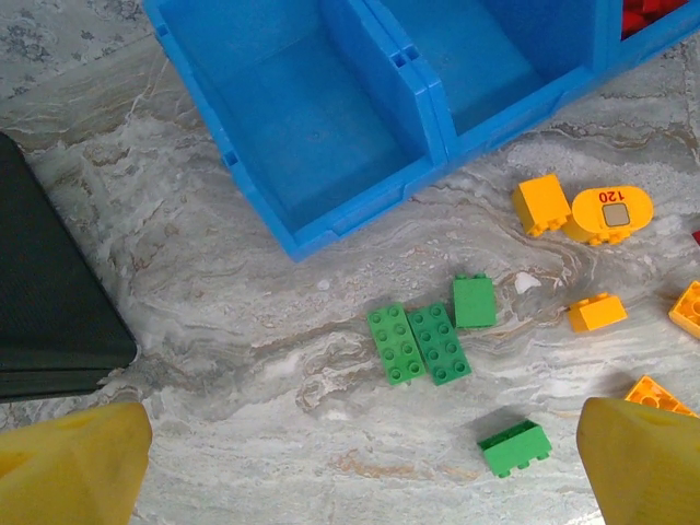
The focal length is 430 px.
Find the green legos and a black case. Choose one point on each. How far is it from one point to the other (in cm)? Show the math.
Green legos: pixel (421, 341), depth ≈ 35.7 cm
Black case: pixel (49, 295), depth ≈ 32.5 cm
Offset in the image plane ≈ 29.2 cm
Depth offset = 35.7 - 32.5 = 3.2 cm
Total distance = √(offset in the image plane² + depth offset²) = √(29.2² + 3.2²) = 29.4 cm
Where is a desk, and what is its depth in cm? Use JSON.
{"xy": [219, 328], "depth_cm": 40.1}
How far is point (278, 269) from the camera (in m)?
0.407
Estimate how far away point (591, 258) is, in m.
0.373
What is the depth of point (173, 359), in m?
0.400
